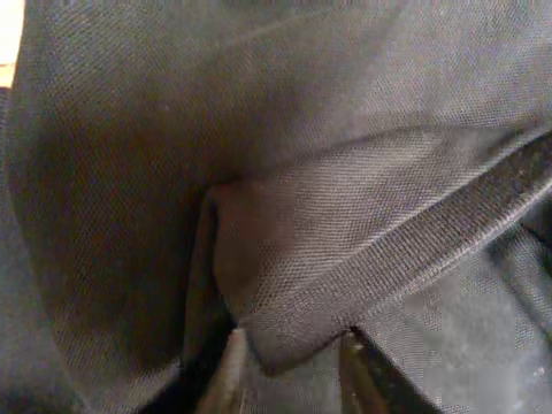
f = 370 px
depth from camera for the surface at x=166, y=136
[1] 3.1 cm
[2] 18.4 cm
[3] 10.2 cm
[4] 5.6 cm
[3] 10.2 cm
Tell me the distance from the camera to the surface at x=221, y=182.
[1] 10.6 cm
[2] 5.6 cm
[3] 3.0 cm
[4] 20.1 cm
[1] 10.6 cm
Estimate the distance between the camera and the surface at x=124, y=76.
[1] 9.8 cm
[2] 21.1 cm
[1] 9.8 cm
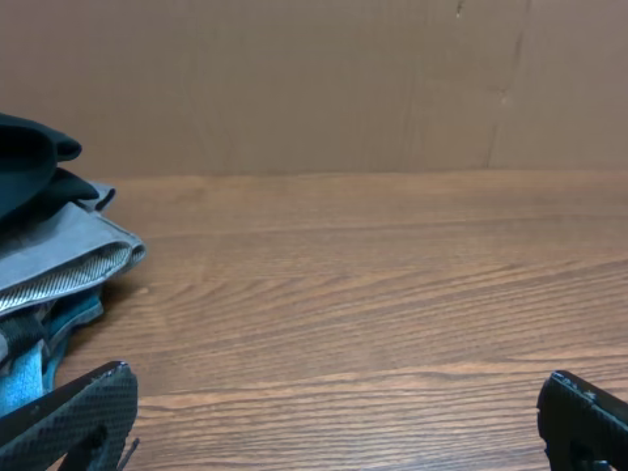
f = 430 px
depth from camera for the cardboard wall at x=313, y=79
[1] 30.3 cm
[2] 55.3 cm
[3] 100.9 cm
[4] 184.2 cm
[2] 55.3 cm
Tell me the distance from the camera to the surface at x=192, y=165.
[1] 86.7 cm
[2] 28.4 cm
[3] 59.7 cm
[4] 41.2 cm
[3] 59.7 cm
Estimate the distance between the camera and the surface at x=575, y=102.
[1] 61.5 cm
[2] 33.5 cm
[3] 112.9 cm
[1] 61.5 cm
